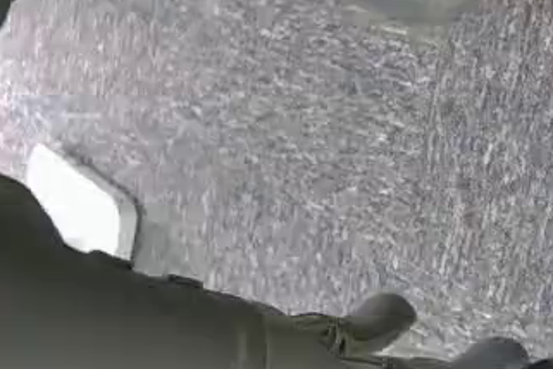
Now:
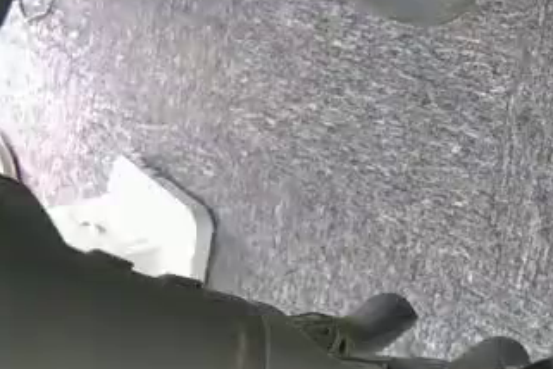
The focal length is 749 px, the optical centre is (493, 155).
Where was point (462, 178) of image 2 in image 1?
[388, 166]
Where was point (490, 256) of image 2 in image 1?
[415, 242]
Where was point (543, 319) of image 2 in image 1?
[465, 303]
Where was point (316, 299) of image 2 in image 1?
[242, 287]
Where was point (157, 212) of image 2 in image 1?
[82, 202]
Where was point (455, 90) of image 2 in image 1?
[381, 80]
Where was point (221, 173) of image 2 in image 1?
[146, 162]
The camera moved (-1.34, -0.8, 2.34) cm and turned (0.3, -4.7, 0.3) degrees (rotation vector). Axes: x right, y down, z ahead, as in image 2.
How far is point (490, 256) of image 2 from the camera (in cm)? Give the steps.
In image 1: (415, 242)
Lens distortion: small
With the camera's turn undone = (415, 242) rotated by (-0.3, 4.7, -0.3) degrees = (477, 246)
Parallax in x = 477 - 490 = -13 px
Pixels from centre = 477 - 493 = -16 px
Depth = (focal length * move right - pixels from centre * move ahead) / parallax = (749 * (-1.34) - (-16) * 2.34) / (-13) = (-1003.66 - (-37.44)) / (-13) = -966.22 / (-13) = 74.3 cm
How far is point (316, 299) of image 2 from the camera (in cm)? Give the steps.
In image 1: (242, 287)
Lens distortion: small
With the camera's turn undone = (242, 287) rotated by (-0.3, 4.7, -0.3) degrees = (309, 289)
Parallax in y = 289 - 299 = -10 px
Pixels from centre = 289 - 155 = 134 px
Depth = (focal length * move down - pixels from centre * move ahead) / parallax = (749 * (-0.8) - 134 * 2.34) / (-10) = (-599.2 - 313.56) / (-10) = -912.76 / (-10) = 91.3 cm
